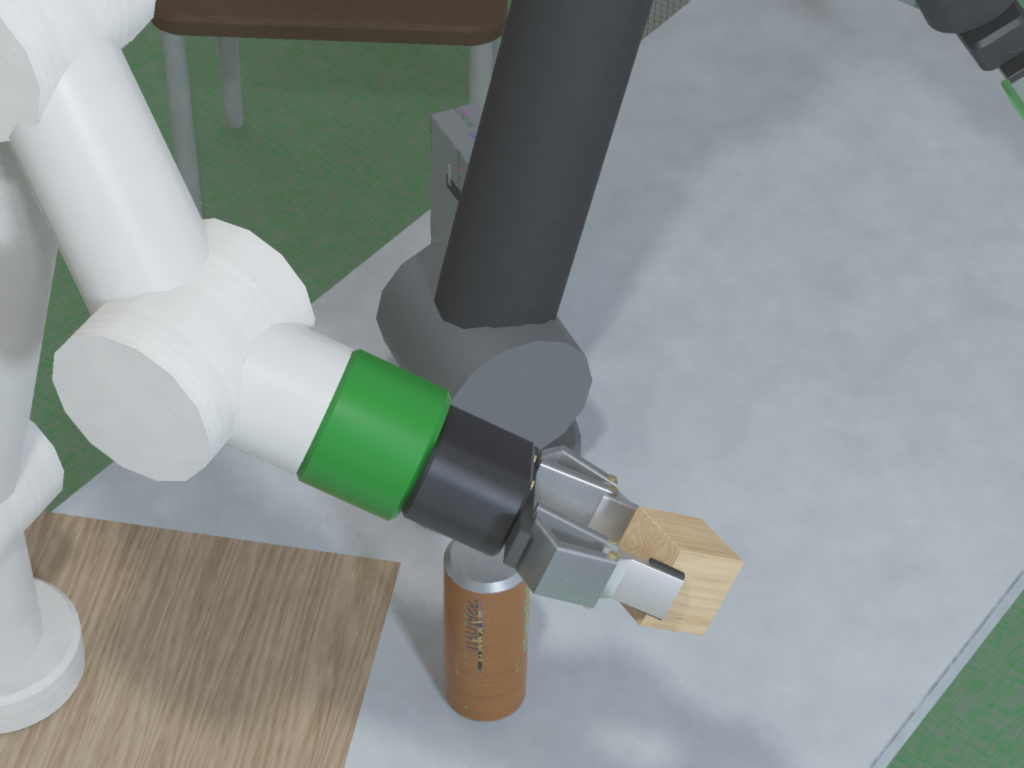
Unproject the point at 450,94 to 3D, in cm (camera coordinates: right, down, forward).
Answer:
(-9.4, -44.0, 329.4)

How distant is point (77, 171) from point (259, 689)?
0.520 m

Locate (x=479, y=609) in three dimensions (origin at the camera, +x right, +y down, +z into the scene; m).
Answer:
(-0.019, 0.135, 1.299)

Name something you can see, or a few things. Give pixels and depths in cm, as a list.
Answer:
- can (484, 634): 131.5 cm

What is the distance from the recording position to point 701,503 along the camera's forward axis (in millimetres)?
1521

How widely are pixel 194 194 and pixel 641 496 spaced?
1.435 metres

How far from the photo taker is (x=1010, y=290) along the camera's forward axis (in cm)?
169.2

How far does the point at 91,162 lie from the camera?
96.5 centimetres

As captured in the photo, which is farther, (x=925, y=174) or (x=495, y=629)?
(x=925, y=174)

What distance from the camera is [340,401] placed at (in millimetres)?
978

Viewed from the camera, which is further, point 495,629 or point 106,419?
point 495,629

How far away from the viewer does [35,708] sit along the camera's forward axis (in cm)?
135.9

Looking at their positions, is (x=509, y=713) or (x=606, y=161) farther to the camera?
(x=606, y=161)

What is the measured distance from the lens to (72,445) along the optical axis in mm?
2743

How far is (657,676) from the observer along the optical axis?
55.51 inches

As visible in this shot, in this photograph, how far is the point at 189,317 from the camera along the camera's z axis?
37.86 inches

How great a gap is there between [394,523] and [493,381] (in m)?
0.161

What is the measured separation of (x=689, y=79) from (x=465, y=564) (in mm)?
718
